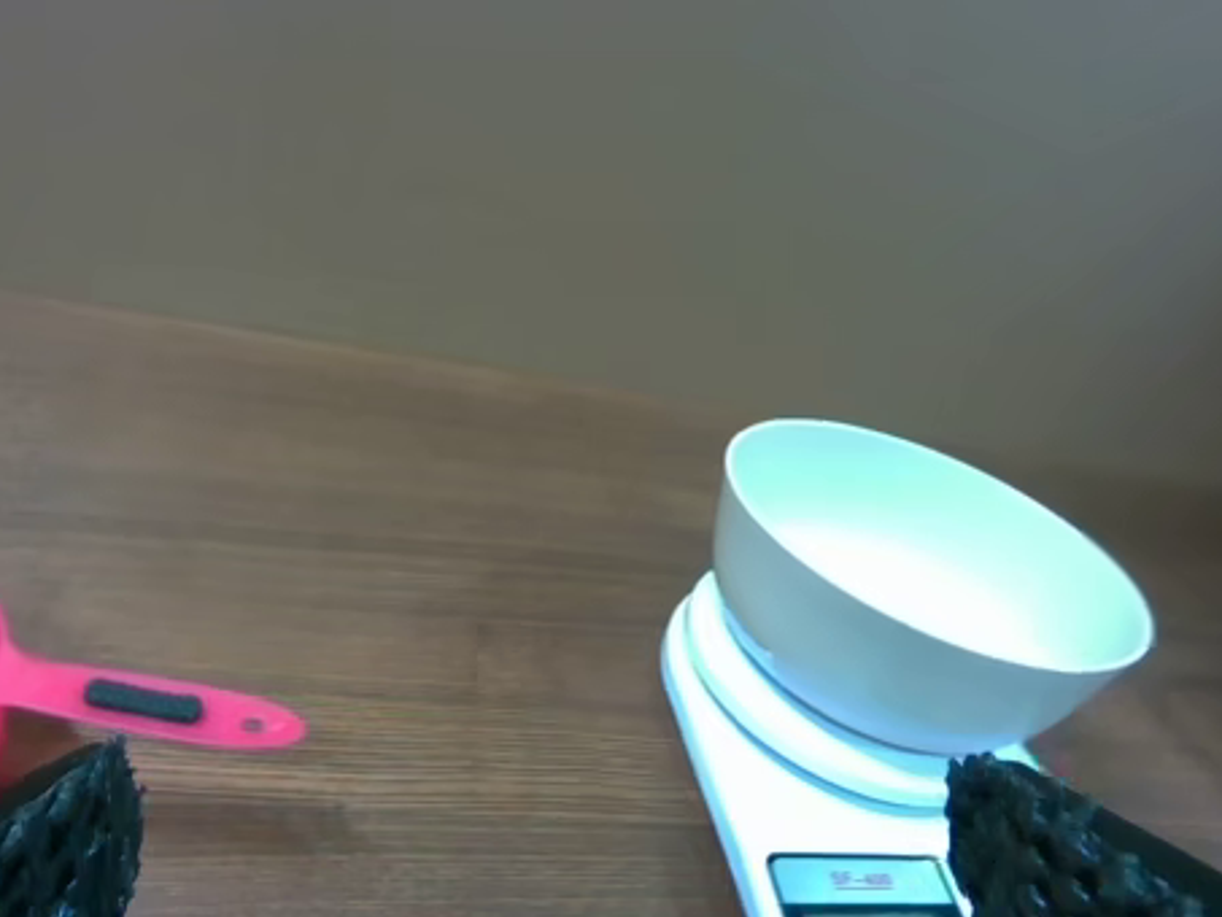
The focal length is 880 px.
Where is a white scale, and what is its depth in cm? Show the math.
Location: (824, 810)
Edges: (714, 817), (902, 750)
Size in the image = √((902 − 714)² + (817 − 750)²) = 200 px
Physical size ≈ 7.4 cm
Depth = focal length × physical size ÷ size in the image = 880 × 7.4 ÷ 200 = 32.6 cm
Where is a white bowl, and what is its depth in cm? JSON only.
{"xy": [985, 618], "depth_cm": 39.2}
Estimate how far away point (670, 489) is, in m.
0.539
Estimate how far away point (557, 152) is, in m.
0.562
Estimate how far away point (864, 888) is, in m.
0.287
